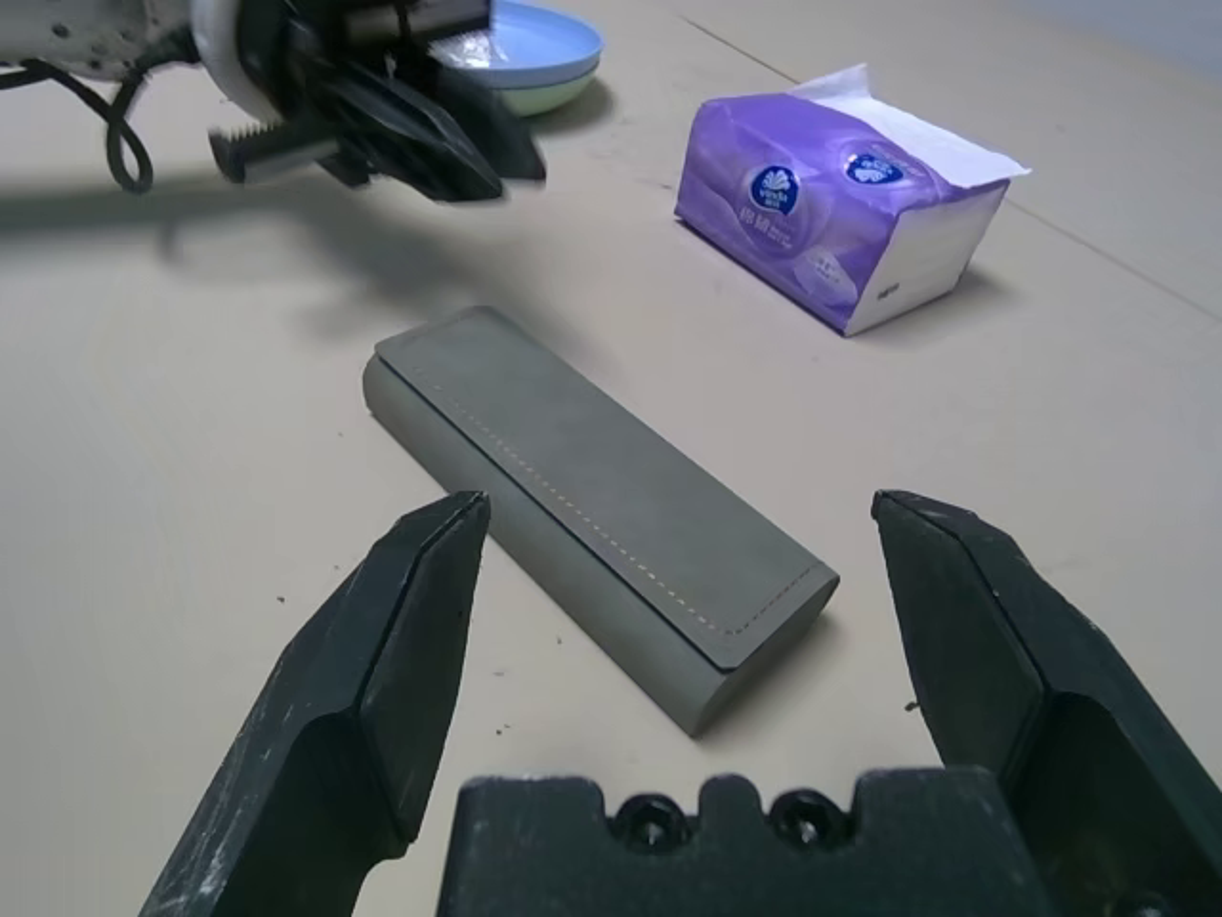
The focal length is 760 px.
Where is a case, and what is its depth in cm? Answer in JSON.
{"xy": [594, 505], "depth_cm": 20.3}
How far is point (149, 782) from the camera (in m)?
0.159
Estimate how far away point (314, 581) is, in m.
0.201
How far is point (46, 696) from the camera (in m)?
0.168
